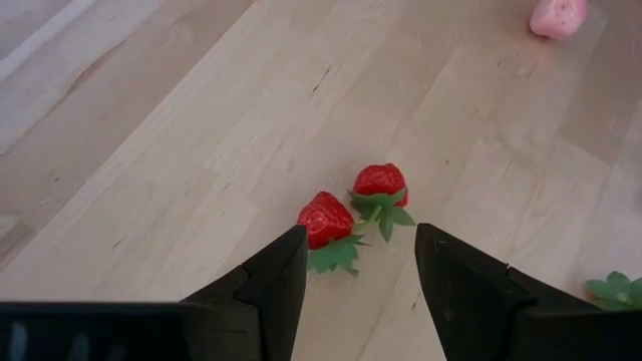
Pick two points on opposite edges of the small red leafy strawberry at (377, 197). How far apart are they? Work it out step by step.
True size: about 4.3 cm
Opposite edges: (370, 165), (387, 240)
Size in the image = sqrt((387 - 370)^2 + (240 - 165)^2) = 77 px
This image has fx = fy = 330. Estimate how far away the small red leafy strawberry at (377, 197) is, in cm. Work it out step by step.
Depth = focal length * true size / size in the image = 330 * 4.3 / 77 = 18.4 cm
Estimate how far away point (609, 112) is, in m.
0.24
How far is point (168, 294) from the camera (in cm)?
17.5
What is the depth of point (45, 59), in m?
0.20
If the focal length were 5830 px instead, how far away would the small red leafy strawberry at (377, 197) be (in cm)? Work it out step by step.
Depth = focal length * true size / size in the image = 5830 * 4.3 / 77 = 325.6 cm
